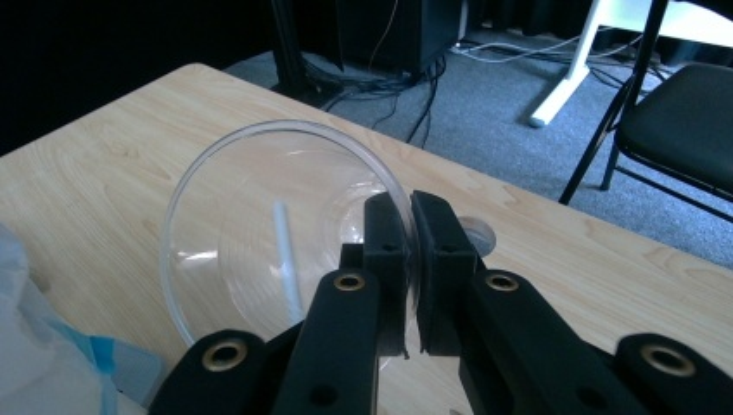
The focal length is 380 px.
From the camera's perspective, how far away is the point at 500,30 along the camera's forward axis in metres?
1.949

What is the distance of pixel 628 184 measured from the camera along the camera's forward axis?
1.190m

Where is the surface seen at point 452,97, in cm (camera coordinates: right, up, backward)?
(37.1, 46.9, -161.4)

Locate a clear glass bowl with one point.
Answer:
(260, 234)

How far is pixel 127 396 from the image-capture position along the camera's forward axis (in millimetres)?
238

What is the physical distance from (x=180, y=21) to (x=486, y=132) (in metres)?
1.190

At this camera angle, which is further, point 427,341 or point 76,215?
point 76,215

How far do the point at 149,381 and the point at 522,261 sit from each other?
0.968 ft

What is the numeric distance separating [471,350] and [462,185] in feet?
1.072

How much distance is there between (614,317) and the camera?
11.12 inches

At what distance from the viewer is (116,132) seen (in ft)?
1.665

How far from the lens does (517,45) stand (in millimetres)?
1833

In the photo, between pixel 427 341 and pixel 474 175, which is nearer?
pixel 427 341

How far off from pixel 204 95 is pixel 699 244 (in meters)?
1.276

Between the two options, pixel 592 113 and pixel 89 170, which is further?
pixel 592 113

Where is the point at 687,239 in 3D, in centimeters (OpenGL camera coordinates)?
(89.6, -9.1, -103.9)

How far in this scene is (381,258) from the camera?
0.080m

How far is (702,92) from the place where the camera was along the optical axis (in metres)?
0.748
